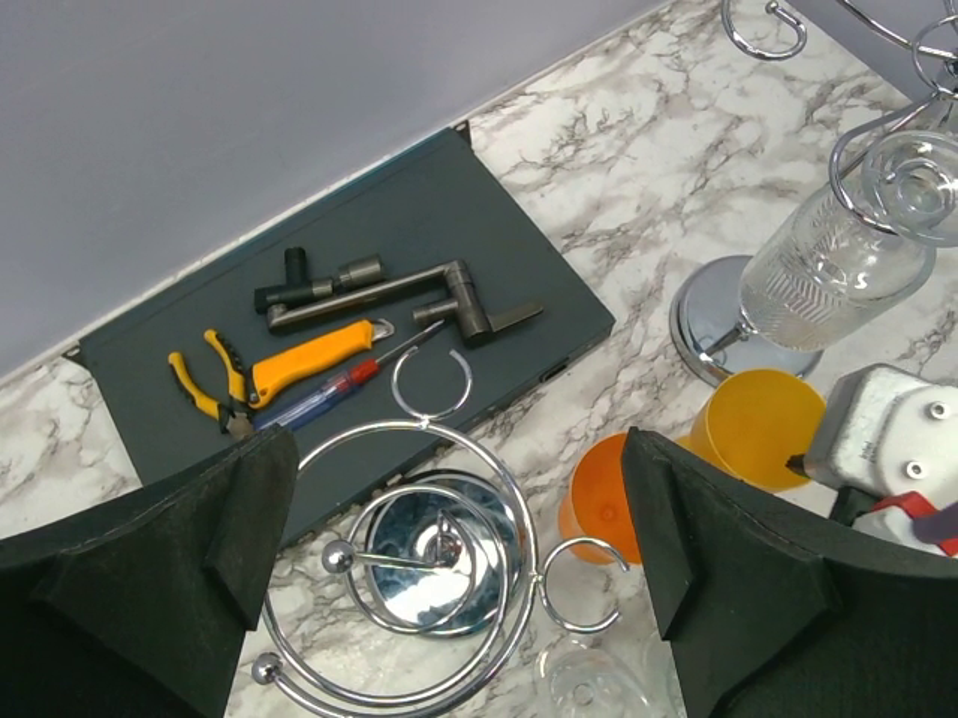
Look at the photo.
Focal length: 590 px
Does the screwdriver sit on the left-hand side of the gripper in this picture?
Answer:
yes
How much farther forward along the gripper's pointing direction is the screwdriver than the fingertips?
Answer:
243 mm
